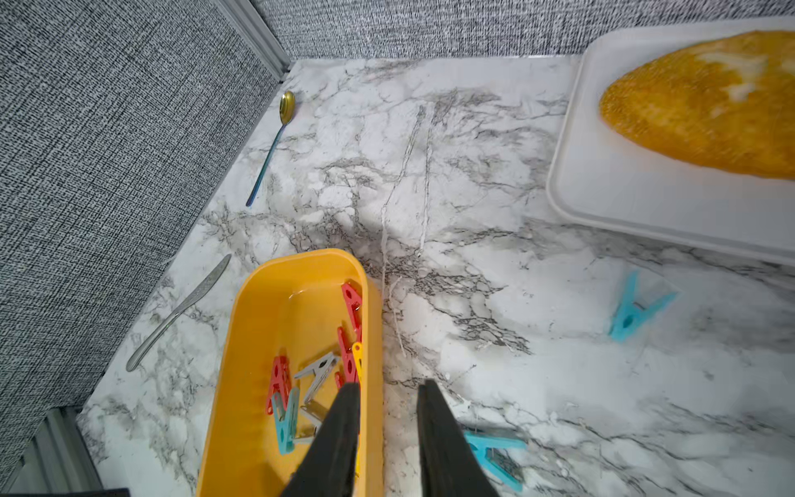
<question>If the image's left-right axis were kept as is, which side of the teal clothespin @ (481, 442) would the red clothespin @ (280, 375) be on: left or right?</question>
<answer>left</answer>
<question>If the red clothespin @ (280, 375) slid into the teal clothespin @ (481, 442), which way would the teal clothespin @ (481, 442) get knocked from the camera's view, left or right?</question>
<answer>right</answer>
<question>Which image half, right or left, should the arm drop a lid in so it is on the other side from the part of the white tray @ (617, 187)?</question>
<answer>left</answer>
